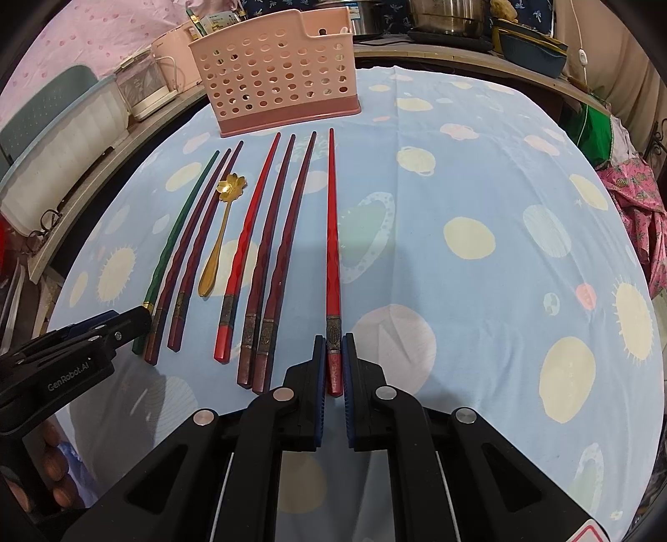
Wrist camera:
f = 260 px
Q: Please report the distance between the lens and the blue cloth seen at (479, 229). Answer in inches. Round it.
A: 6in
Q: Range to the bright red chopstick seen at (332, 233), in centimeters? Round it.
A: 16cm
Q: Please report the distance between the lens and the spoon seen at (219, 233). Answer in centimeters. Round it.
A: 18cm
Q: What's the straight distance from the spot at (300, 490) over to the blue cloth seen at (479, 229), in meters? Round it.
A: 0.18m
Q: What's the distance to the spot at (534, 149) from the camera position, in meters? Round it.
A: 0.19m
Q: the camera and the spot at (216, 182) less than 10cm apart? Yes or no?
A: no
